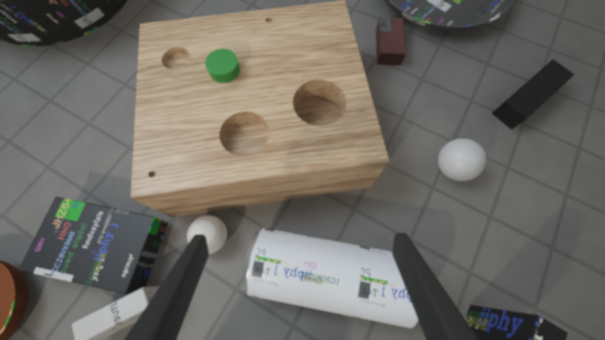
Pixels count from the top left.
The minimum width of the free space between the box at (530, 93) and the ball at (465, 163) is 61 millimeters.
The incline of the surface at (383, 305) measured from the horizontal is 32 degrees.
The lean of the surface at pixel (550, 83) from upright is 90 degrees.
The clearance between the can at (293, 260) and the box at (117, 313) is 69 millimeters.
